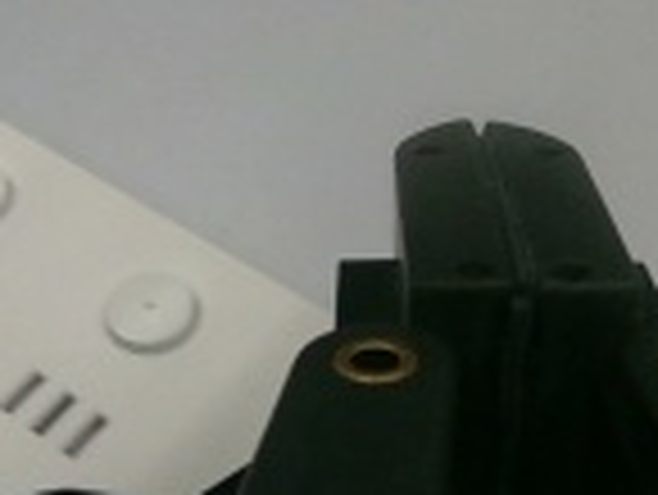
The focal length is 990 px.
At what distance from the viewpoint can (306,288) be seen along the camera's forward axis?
202mm

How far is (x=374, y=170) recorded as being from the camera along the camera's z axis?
223mm

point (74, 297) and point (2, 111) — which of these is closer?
point (74, 297)

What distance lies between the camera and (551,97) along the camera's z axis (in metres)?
0.238

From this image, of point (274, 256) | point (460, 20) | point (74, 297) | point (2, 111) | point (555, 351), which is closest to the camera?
point (555, 351)

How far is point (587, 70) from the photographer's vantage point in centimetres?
24.5

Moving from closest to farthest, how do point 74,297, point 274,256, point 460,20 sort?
1. point 74,297
2. point 274,256
3. point 460,20

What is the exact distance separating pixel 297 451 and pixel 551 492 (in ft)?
0.109

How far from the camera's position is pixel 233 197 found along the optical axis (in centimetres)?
21.8

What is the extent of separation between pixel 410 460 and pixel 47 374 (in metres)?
0.107

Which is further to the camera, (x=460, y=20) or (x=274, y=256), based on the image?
(x=460, y=20)

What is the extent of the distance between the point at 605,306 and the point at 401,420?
0.022m

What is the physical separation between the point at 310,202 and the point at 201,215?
0.078ft

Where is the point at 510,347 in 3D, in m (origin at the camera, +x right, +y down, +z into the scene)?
(0.015, 0.008, 0.078)

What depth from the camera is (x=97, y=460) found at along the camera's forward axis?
5.79 inches

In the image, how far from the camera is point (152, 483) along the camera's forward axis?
0.145 metres

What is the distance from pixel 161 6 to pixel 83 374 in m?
0.131

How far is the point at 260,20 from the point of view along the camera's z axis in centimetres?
25.5

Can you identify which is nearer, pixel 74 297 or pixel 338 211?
pixel 74 297

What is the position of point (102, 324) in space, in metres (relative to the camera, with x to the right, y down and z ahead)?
(-0.036, 0.012, 0.162)

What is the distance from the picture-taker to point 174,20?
10.01 inches

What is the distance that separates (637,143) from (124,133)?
0.120m

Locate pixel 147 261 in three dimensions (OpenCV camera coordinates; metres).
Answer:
(-0.030, 0.002, 0.170)
